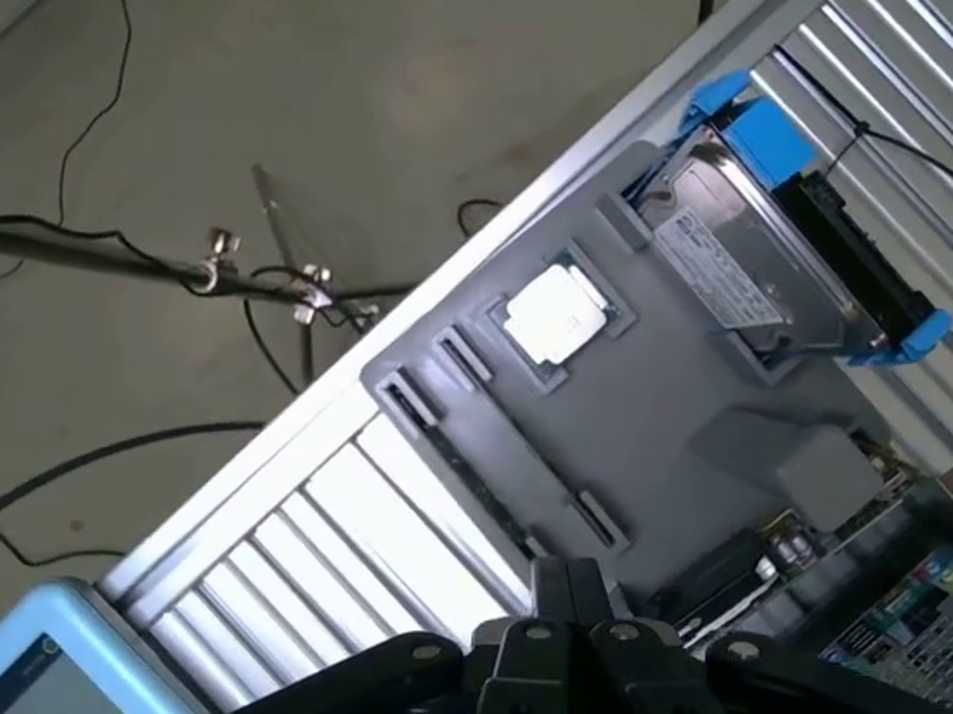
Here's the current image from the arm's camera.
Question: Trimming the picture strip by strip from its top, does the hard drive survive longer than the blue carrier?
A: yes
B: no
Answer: A

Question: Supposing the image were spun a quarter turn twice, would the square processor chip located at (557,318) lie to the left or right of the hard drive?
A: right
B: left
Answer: A

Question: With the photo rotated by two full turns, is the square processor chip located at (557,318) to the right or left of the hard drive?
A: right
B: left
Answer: B

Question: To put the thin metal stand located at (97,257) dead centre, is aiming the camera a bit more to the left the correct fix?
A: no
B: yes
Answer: B

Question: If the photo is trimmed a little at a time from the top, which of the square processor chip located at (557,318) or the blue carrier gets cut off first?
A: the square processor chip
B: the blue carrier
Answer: B

